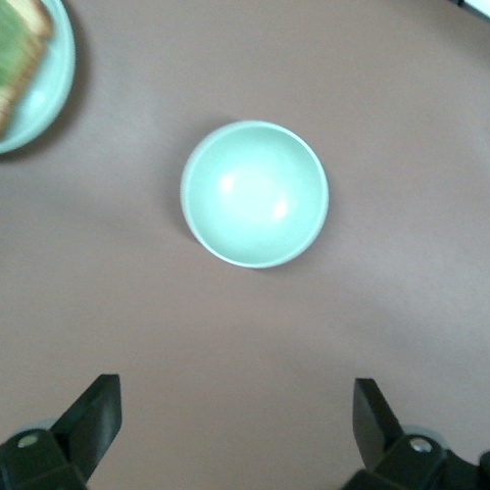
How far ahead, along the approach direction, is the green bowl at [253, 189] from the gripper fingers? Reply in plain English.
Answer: Still 259 millimetres.
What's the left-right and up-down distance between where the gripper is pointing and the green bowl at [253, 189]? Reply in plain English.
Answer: Jog 1 millimetre to the right and 102 millimetres up.
